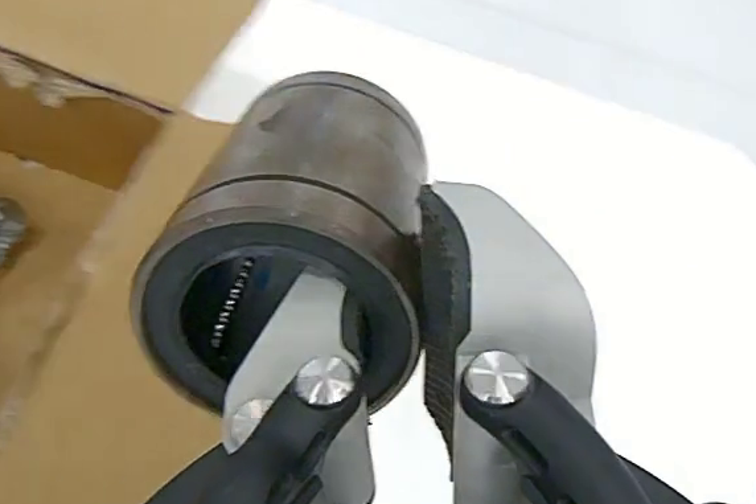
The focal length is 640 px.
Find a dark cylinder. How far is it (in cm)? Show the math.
Pixel: (320, 176)
Endpoints: (161, 237), (417, 247)
Size in pixels = √((417 − 161)² + (247 − 237)²) = 256 px
Real size ≈ 4.3 cm
Distance from the camera = focal length × real size ÷ size in pixels = 640 × 4.3 ÷ 256 = 10.8 cm
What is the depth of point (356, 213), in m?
0.113
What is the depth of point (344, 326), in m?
0.103
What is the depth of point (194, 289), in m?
0.115
